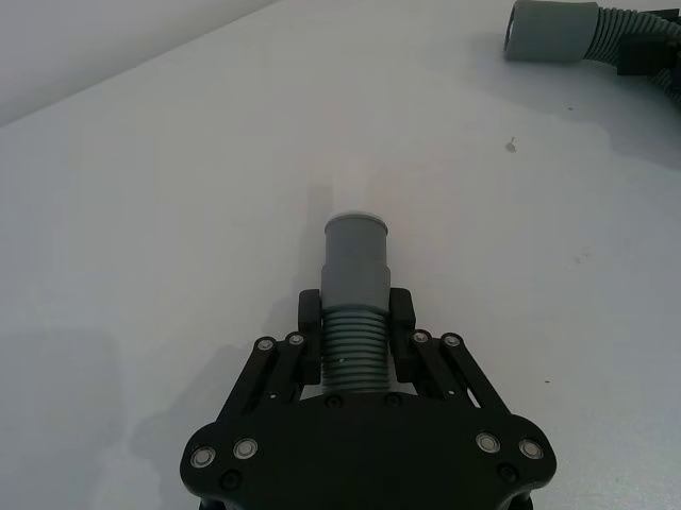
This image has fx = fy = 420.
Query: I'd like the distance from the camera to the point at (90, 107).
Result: 23.1 centimetres.
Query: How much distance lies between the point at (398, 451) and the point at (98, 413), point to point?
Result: 11.9 centimetres.
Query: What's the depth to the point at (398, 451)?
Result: 10.3 centimetres.
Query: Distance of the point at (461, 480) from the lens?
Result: 9.6 centimetres.
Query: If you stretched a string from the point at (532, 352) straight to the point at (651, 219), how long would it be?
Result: 11.0 centimetres.
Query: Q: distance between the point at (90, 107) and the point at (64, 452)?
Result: 17.8 centimetres.
